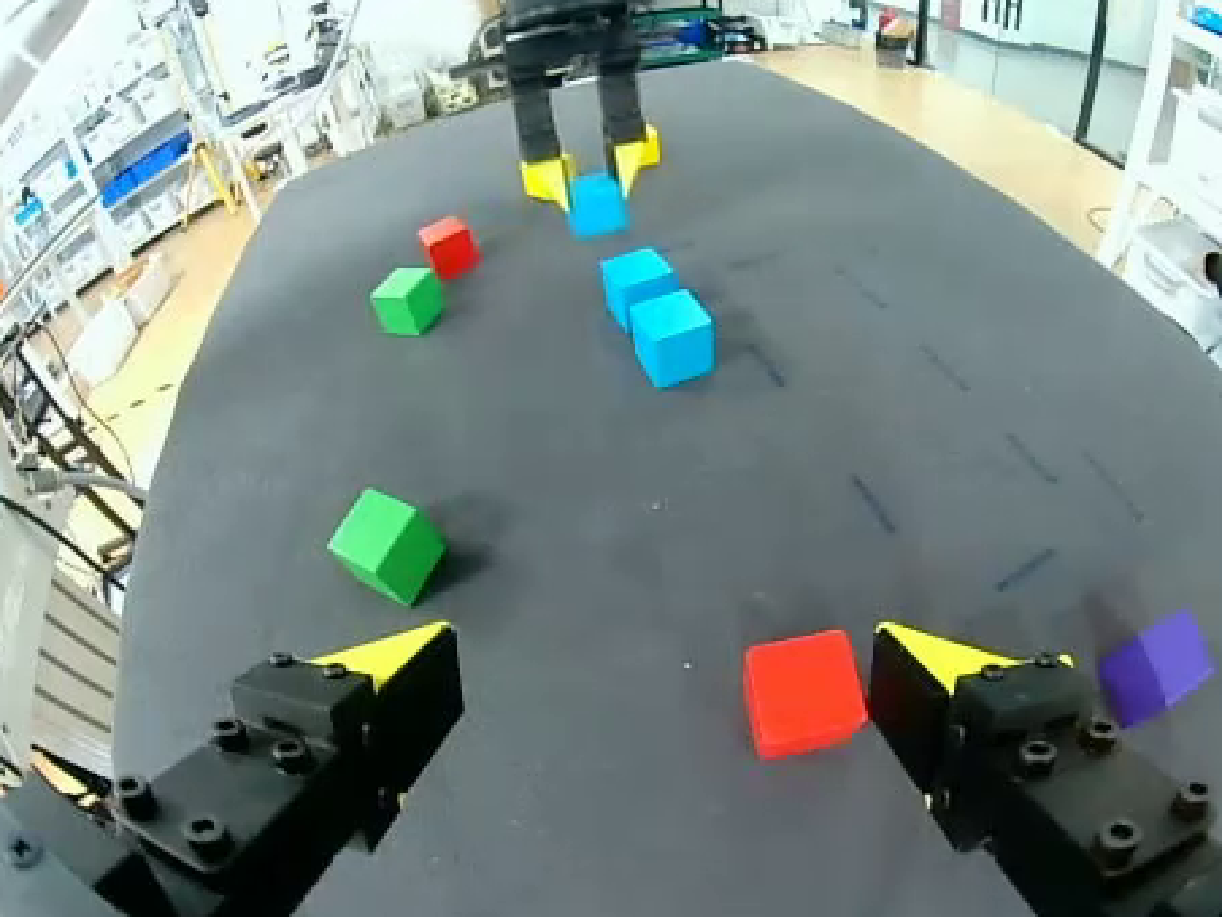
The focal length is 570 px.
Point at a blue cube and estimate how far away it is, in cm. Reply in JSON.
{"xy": [671, 328], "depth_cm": 25.1}
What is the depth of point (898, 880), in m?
0.126
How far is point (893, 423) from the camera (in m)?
0.246
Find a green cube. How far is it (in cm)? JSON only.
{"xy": [387, 545], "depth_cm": 18.5}
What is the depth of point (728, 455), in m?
0.240
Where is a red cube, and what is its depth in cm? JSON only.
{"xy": [804, 683], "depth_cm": 14.7}
